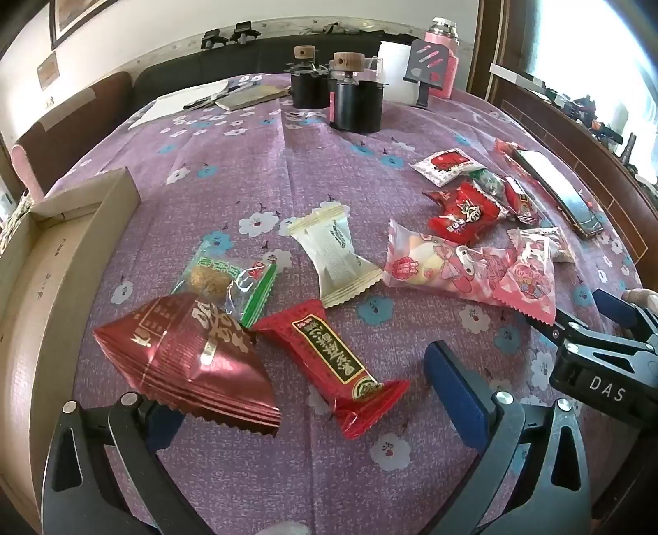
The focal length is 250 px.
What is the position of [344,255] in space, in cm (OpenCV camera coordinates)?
(1.4, -0.8, 13.3)

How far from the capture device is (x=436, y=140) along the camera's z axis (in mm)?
236

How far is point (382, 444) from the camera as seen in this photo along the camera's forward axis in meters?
0.087

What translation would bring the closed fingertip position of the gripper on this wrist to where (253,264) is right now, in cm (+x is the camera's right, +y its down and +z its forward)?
(-3.3, -3.8, 0.2)

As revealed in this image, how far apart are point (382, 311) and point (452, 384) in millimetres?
54

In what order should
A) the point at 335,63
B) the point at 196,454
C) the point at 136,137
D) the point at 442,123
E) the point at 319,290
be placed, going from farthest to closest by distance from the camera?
1. the point at 136,137
2. the point at 442,123
3. the point at 335,63
4. the point at 319,290
5. the point at 196,454

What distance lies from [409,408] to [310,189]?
6.11 inches

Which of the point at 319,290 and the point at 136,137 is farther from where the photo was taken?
the point at 136,137

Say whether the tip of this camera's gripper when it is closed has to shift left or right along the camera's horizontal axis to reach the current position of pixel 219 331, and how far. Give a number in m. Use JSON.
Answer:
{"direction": "left", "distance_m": 0.033}

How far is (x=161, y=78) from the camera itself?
0.949 meters

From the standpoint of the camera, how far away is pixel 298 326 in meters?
0.107

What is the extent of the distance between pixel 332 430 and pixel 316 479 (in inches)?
0.94

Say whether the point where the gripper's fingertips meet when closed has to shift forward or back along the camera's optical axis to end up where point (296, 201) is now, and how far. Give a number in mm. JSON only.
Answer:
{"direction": "forward", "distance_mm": 44}

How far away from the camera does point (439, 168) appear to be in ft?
0.625

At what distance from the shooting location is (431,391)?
0.100m

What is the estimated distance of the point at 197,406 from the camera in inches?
2.25

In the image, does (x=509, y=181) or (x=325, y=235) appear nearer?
(x=325, y=235)

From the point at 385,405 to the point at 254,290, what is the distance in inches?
3.16

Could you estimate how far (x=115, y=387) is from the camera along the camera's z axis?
0.095 metres

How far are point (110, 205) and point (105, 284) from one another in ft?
0.196

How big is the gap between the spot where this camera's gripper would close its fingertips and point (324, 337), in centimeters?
3.1

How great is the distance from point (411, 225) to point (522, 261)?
0.262 ft

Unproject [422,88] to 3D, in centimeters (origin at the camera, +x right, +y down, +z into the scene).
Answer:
(15.9, -27.3, 28.4)

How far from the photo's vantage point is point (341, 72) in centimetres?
21.3

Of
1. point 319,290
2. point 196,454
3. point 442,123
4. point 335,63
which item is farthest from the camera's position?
point 442,123

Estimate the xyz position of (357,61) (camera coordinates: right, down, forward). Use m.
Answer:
(0.043, -0.220, 0.199)

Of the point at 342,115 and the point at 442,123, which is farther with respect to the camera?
the point at 442,123
